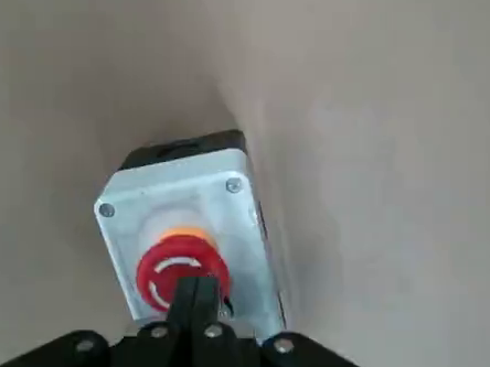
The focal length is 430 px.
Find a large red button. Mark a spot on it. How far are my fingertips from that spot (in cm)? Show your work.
Where the fingertips would meet: pixel (200, 298), depth: about 15.6 cm
Large red button: pixel (181, 267), depth: about 17.7 cm
Ahead = object depth - fingertip depth = 17.7 - 15.6 = 2.1 cm
Right of the fingertips: about -0.9 cm
Down from the fingertips: about -0.6 cm
Distance = sqrt(ahead^2 + right^2 + down^2) = sqrt(2.1^2 + (-0.9)^2 + (-0.6)^2) = 2.4 cm
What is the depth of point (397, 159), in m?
0.249
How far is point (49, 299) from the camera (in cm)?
29.1
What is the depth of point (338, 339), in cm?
29.6
